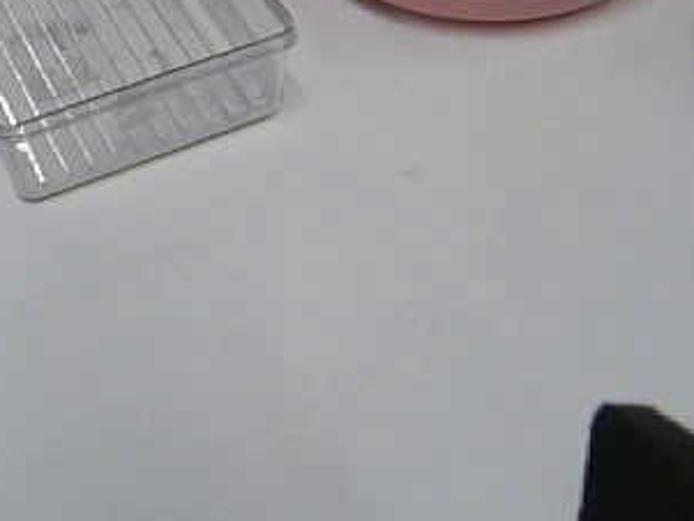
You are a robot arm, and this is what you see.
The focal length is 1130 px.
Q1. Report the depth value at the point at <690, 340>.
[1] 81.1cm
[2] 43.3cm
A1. 2

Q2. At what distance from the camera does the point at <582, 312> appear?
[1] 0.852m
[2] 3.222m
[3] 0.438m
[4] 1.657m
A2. 3

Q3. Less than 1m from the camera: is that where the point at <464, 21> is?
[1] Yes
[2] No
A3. 1

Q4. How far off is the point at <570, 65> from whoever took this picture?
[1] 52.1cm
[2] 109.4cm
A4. 1

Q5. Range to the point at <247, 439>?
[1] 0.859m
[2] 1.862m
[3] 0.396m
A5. 3

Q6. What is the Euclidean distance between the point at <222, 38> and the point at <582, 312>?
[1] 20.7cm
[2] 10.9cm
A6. 1

